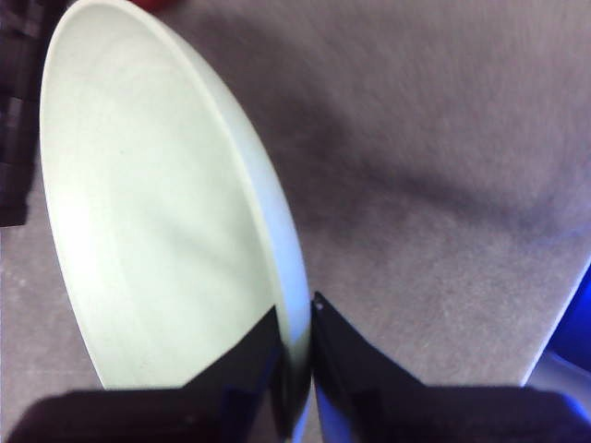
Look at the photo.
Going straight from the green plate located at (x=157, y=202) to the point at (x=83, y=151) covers 2.0 inches.
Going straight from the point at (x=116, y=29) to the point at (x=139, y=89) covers 0.9 inches.
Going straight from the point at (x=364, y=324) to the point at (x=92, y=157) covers 6.6 inches.
